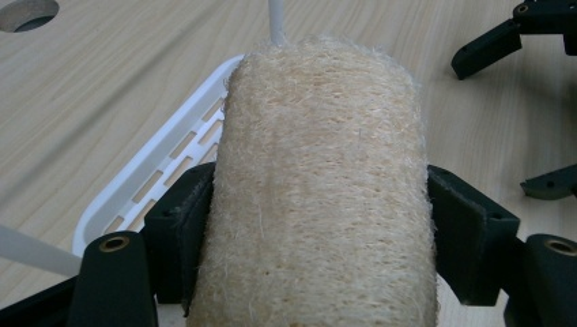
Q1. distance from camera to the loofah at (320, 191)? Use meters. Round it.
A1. The camera is separated from the loofah at (320, 191) by 0.05 meters.

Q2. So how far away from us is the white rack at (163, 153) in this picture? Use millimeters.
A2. Relative to the camera, the white rack at (163, 153) sits at a depth of 173 millimeters.

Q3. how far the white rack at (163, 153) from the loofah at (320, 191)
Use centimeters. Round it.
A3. The real-world distance between the white rack at (163, 153) and the loofah at (320, 191) is approximately 14 centimeters.

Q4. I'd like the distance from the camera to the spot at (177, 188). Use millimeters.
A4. From where the picture was taken, the spot at (177, 188) is about 76 millimeters away.

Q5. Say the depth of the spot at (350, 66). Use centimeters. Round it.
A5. The spot at (350, 66) sits 6 centimeters from the camera.

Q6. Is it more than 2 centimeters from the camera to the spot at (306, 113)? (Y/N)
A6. Y

